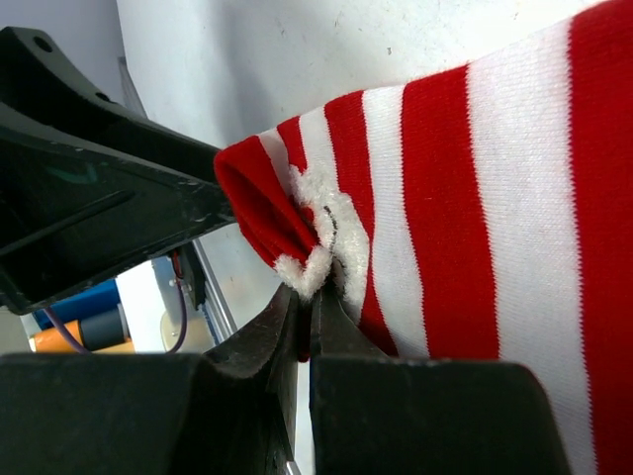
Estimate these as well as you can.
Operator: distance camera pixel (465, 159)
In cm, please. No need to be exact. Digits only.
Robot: 7
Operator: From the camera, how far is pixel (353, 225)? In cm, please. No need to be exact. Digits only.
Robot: 11
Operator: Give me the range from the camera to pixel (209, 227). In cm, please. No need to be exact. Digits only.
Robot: 14
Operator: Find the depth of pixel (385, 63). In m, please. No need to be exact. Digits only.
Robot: 0.09
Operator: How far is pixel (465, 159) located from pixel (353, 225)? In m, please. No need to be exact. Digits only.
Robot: 0.04
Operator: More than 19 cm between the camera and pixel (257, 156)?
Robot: No
